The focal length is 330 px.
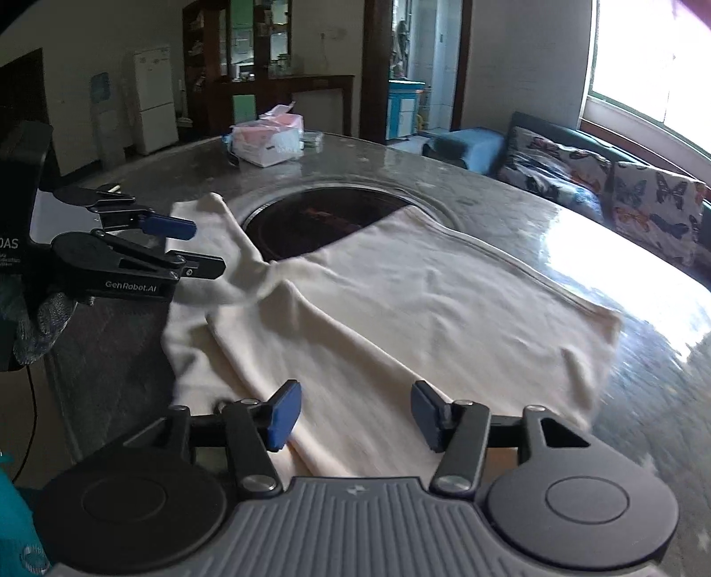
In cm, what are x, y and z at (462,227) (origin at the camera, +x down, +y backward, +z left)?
(-9.8, -38.3, -13.2)

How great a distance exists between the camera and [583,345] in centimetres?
23.0

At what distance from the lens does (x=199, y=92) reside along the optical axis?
2961 millimetres

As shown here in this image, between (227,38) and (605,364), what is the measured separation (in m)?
4.352

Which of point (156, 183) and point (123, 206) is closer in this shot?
point (123, 206)

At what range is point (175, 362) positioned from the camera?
0.665 feet

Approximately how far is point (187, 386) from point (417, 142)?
11.367ft

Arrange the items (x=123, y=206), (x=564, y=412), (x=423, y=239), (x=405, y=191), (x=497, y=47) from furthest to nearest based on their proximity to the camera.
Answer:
(x=497, y=47)
(x=405, y=191)
(x=423, y=239)
(x=123, y=206)
(x=564, y=412)

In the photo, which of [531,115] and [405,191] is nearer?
[405,191]

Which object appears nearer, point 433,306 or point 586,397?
point 586,397

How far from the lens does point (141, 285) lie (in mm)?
173

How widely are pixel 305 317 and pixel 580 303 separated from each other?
0.256 m

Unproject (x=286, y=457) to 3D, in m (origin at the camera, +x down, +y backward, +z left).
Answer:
(0.074, -0.151, 0.034)

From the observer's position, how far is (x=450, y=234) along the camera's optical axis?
358mm

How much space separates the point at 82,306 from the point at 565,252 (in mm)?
561

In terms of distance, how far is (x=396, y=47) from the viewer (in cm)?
268.8

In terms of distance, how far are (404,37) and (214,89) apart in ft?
7.123

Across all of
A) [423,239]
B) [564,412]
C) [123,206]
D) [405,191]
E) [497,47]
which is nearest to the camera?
[564,412]

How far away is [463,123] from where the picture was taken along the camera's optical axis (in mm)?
1816

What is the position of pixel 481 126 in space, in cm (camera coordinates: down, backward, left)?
(-114.5, -174.9, -79.7)

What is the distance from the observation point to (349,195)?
44.7cm

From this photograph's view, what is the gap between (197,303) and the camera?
0.842 feet

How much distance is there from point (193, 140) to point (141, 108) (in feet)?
2.584
